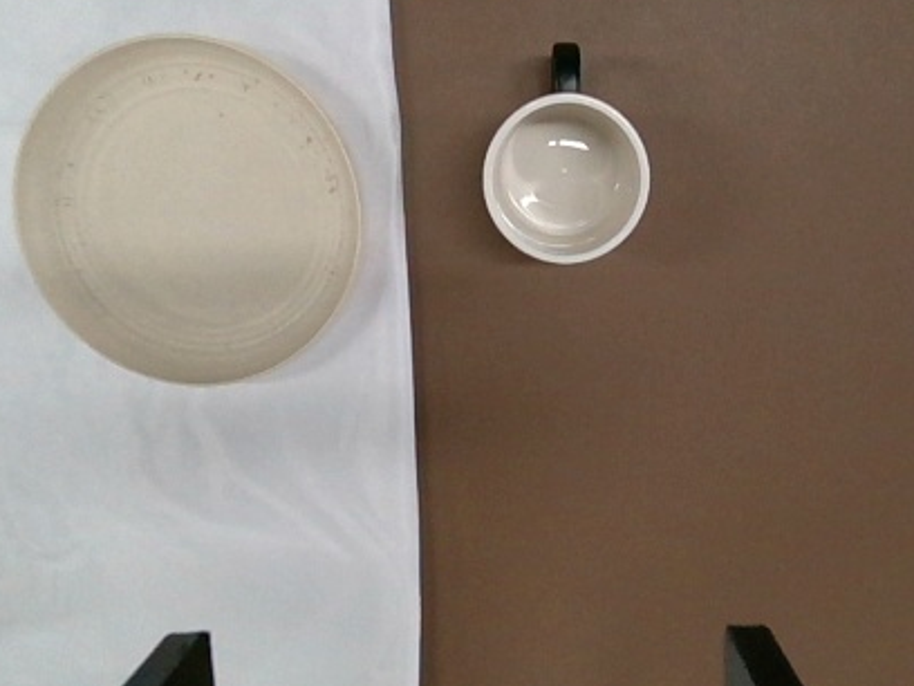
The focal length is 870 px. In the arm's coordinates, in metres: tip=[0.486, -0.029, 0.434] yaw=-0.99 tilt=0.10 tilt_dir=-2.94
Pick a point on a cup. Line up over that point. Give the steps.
Cup: pixel (563, 169)
Going straight down, the gripper lands at: (527, 284)
Error right in the picture ≈ 0.024 m
Error up in the picture ≈ 0.077 m
Picture right, in the arm's axes = (cos(yaw), sin(yaw)) = (cos(-0.99), sin(-0.99)) = (0.549, -0.836)
Picture up, in the arm's axes = (-sin(yaw), cos(yaw)) = (0.836, 0.549)
Move = error right × picture right + error up × picture up = 0.024 × (0.549, -0.836) + 0.077 × (0.836, 0.549) = (0.078, 0.022) m
Goal = tip + move = (0.486, -0.029) + (0.078, 0.022) = (0.564, -0.007) m
Distance to move = √(0.078² + 0.022²) = 0.081 m
Lined up already (within 0.02 m)? 0.081 ≥ 0.02, so no
